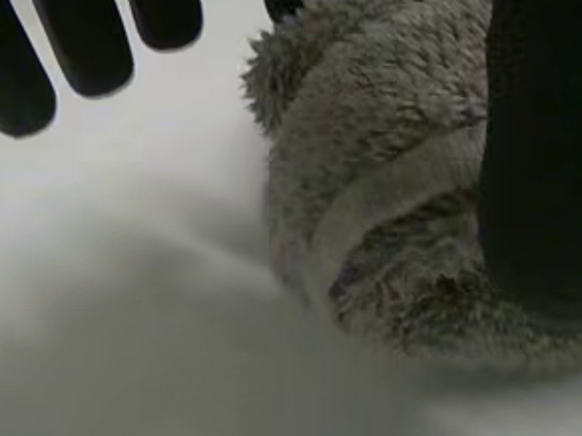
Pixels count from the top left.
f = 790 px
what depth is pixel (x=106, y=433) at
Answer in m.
0.249
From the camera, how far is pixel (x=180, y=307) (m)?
0.288
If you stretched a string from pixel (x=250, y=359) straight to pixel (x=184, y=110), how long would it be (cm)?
16.9
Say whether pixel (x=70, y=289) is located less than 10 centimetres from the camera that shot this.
Nope.
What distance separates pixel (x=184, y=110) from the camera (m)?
0.394
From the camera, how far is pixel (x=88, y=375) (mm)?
267
